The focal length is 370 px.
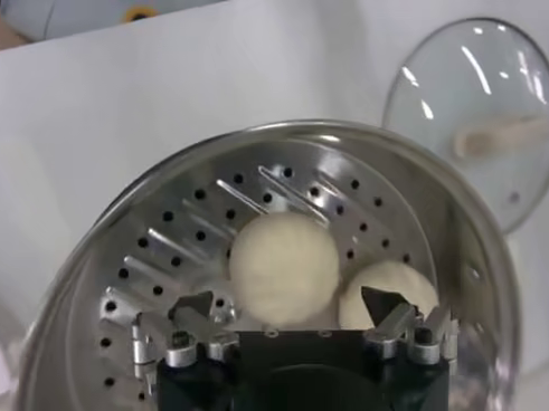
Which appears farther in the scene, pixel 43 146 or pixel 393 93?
pixel 393 93

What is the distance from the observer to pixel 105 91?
1.165ft

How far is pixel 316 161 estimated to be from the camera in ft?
0.87

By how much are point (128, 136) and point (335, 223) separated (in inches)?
8.91

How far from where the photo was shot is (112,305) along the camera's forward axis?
0.24 metres

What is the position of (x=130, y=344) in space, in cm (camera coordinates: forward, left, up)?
(24.2, 9.6, -9.3)

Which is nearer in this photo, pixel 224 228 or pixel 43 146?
pixel 224 228

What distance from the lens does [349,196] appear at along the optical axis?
0.28 m

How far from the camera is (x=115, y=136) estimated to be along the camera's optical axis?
362mm

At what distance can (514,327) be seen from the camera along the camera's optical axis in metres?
0.24

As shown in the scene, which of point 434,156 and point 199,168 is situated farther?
point 199,168

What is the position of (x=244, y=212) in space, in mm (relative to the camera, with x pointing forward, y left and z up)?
(254, 21, -5)

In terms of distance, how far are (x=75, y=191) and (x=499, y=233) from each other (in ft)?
1.18

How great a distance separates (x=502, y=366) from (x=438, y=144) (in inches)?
11.50

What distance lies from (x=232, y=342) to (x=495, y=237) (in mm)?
182

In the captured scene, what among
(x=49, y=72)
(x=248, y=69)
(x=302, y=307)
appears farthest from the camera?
(x=248, y=69)

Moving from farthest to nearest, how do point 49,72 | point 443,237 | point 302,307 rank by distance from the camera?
point 49,72, point 443,237, point 302,307

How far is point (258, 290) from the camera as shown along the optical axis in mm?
224

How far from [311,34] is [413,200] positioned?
0.772 ft

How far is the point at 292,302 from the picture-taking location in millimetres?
226

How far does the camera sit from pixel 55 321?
204 mm

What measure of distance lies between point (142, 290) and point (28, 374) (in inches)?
2.93

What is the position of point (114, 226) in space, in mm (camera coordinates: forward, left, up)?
(224, 98, -13)
